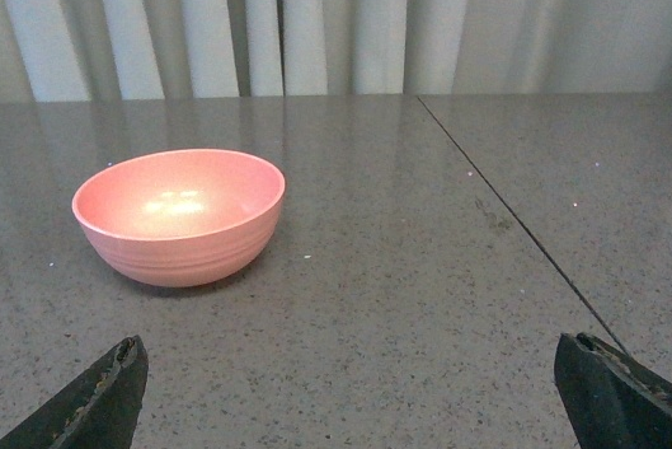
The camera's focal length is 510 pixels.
**Question:** In this picture, the bowl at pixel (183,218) is left of the gripper or right?
**Answer:** left

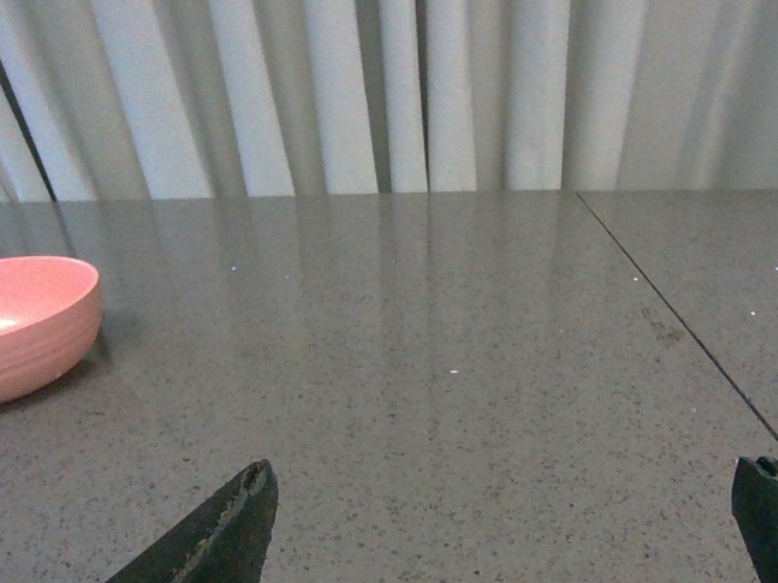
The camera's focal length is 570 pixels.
**Question:** In this picture, the shallow pink plate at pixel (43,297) is left of the gripper or right?
**Answer:** left

